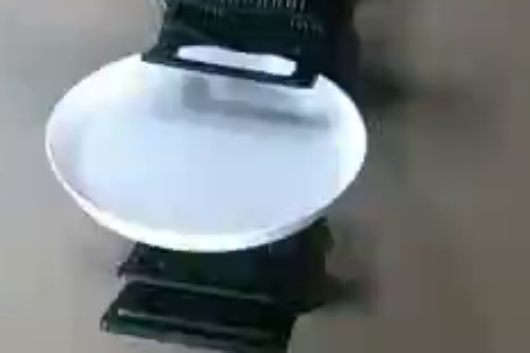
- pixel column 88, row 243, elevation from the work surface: 0.0 cm.
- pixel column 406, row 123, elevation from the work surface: 0.0 cm.
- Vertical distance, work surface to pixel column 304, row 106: 3.5 cm.
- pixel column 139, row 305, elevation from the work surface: 6.7 cm.
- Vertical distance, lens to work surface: 59.8 cm.
